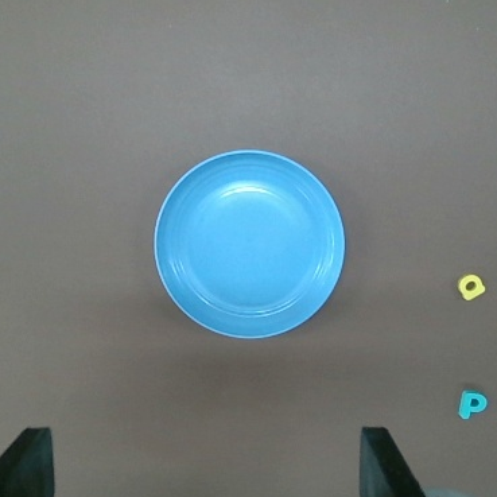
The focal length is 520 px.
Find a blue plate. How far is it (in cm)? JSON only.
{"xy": [251, 235], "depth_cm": 56.1}
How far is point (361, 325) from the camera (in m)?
0.573
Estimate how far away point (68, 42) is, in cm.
55.0
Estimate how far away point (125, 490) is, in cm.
60.7
